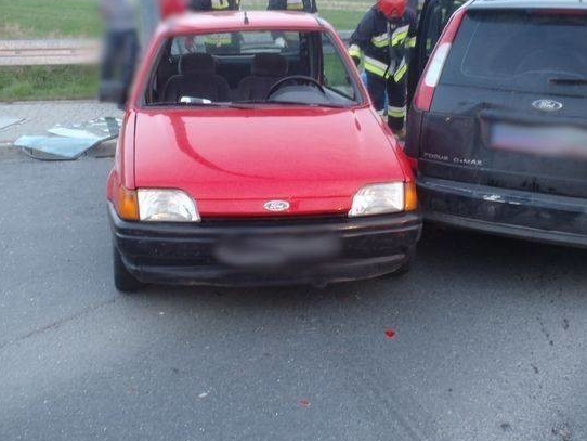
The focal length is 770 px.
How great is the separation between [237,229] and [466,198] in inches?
55.1

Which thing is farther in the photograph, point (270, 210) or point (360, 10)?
point (360, 10)

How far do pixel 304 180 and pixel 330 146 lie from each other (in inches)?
16.6

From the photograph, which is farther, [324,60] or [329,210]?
[324,60]

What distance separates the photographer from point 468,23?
15.0 ft

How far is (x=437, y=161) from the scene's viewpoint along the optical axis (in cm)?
452

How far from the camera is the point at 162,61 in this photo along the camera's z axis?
5.16m

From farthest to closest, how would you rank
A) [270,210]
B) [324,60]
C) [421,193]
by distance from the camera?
[324,60] → [421,193] → [270,210]

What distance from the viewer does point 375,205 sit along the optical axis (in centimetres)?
397

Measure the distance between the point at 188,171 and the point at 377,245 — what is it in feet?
3.41

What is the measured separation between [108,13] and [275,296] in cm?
179

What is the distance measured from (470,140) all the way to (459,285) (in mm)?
873

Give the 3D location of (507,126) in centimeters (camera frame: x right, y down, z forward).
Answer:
(120, -53, 429)

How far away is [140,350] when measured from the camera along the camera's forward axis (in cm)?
380

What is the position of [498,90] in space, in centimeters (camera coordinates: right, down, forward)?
(117, -74, 435)

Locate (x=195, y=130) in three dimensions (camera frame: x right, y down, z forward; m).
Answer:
(-0.56, -0.52, 4.38)

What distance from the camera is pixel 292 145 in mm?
4201

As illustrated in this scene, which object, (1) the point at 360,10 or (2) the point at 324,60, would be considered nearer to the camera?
(2) the point at 324,60

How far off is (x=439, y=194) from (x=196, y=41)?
6.79ft

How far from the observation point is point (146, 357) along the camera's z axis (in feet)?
12.3

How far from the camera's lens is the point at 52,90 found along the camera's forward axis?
1087 cm

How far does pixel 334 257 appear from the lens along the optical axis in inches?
153

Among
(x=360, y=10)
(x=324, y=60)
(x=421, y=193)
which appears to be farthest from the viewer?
(x=360, y=10)
